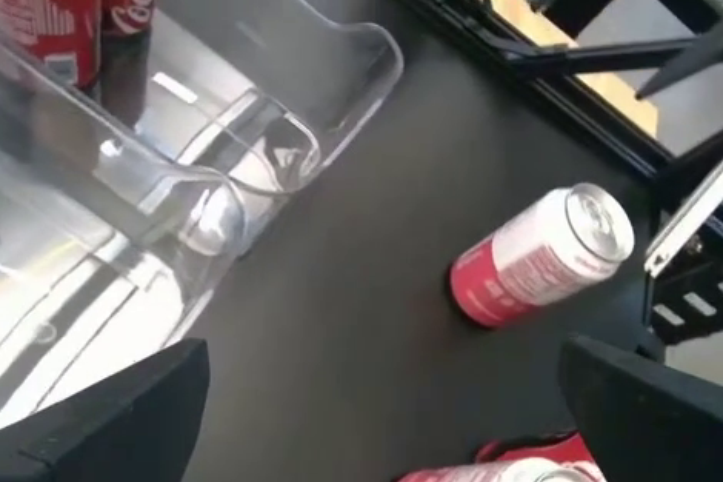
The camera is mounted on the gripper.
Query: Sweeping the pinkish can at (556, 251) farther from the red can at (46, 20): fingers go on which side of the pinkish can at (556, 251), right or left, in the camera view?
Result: Left.
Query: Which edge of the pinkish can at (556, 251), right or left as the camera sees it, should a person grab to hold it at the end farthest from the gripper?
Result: Right.
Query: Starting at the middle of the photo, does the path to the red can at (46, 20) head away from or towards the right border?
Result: Away from.
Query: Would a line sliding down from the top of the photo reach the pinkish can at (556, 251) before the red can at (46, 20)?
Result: No.
